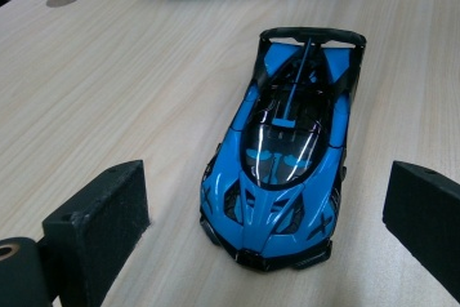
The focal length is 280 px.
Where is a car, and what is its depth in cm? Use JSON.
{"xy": [273, 174], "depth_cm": 13.8}
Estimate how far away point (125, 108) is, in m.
0.215
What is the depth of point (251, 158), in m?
0.146
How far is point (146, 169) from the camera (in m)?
0.179
